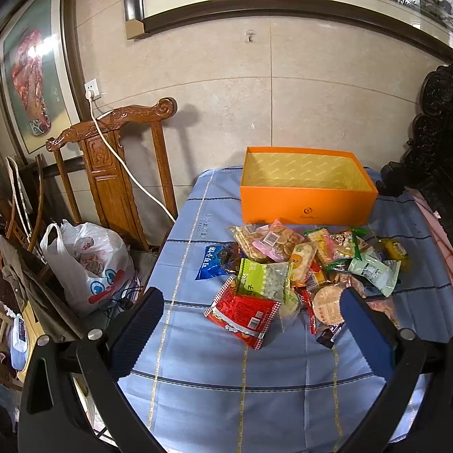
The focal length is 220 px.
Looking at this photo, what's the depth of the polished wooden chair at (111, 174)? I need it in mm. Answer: 627mm
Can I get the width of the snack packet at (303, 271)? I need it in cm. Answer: 4.1cm
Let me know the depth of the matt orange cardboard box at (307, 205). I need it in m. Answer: 0.495m
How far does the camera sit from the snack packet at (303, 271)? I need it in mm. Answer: 365mm
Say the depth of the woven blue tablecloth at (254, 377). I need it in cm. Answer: 30.1cm
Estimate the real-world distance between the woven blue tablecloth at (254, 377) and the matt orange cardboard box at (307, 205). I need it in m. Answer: 0.384m
